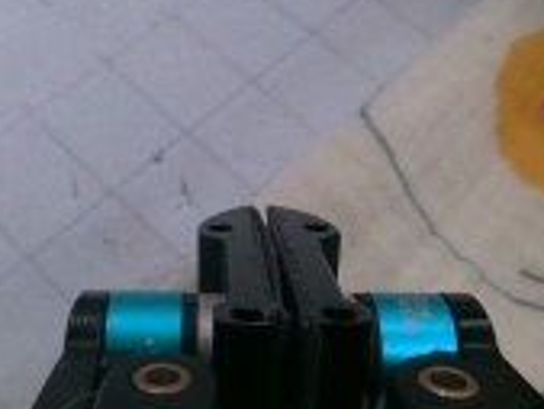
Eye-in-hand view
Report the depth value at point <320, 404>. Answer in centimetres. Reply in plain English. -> The camera is separated from point <320, 404> by 7.6 cm.
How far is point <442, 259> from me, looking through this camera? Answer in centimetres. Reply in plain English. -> The camera sees point <442, 259> at a depth of 11.3 cm.
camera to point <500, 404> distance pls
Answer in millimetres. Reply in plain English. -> Along the camera's viewing axis, point <500, 404> is 67 mm out.
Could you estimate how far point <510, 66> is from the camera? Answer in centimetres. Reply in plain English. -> The depth of point <510, 66> is 13.9 cm.
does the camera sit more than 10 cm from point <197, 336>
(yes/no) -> no
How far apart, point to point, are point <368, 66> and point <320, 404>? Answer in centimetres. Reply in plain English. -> The distance from point <368, 66> to point <320, 404> is 9.7 cm.
